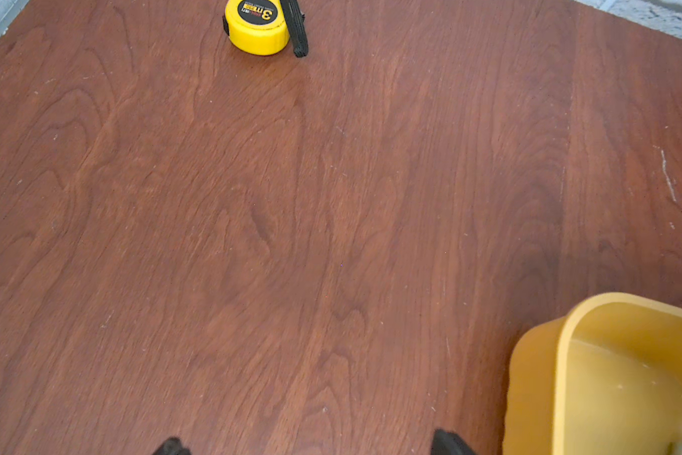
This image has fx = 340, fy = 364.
**Can you tell me which way the gripper should slide sideways to line up with the yellow tape measure?**
Left

**Looking at the frame, which way is the yellow tape measure from the shallow yellow plastic storage box at pixel [630, 375], up or down?**
Up

**relative to the yellow tape measure, is the shallow yellow plastic storage box at pixel [630, 375] left or right in the picture?**
Right

**Does forward motion of 30 cm put the gripper's fingertips on the near side of the point level with the shallow yellow plastic storage box at pixel [630, 375]? Yes or no?**
No

